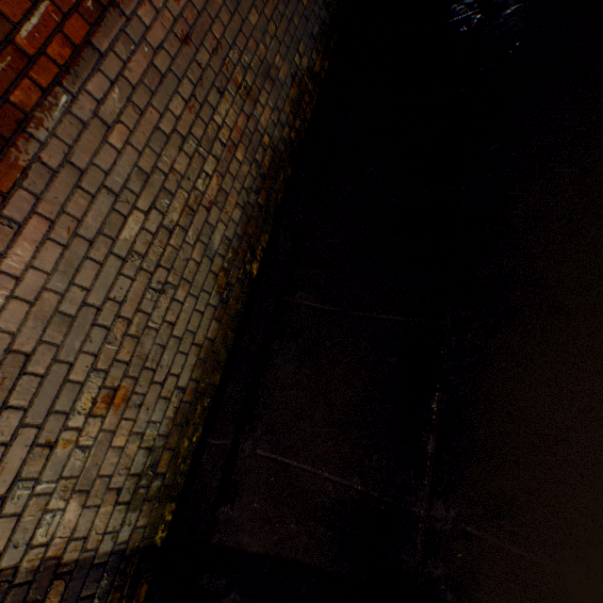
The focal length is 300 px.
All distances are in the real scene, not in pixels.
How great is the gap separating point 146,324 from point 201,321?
40 cm

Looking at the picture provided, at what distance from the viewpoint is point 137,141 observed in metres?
1.80

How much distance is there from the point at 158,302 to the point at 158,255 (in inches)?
12.0

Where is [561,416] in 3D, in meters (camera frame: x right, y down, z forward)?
(1.54, 0.69, 1.79)

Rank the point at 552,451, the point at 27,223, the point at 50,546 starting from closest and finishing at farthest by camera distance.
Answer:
the point at 27,223 → the point at 50,546 → the point at 552,451

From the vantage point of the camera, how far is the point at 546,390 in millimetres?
1872

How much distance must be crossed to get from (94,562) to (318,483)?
4.56 feet

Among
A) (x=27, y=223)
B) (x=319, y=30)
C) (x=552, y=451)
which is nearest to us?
(x=27, y=223)

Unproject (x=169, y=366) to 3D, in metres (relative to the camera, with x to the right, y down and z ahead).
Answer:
(-0.89, 0.44, 2.03)

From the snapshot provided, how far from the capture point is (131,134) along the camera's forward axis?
69.6 inches

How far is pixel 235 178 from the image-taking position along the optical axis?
2430mm

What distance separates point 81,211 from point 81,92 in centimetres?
61

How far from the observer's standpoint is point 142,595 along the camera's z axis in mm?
1953

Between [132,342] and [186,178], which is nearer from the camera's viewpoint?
[132,342]

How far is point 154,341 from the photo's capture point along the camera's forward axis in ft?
6.38

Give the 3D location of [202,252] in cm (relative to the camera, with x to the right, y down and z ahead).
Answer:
(-73, -36, 221)

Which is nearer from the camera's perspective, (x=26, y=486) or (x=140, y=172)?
(x=26, y=486)

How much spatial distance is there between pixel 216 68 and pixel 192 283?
5.27ft

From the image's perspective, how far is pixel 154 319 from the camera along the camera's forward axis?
6.34ft

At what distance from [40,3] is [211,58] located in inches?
41.0

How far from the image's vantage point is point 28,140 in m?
1.40

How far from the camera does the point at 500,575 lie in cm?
166
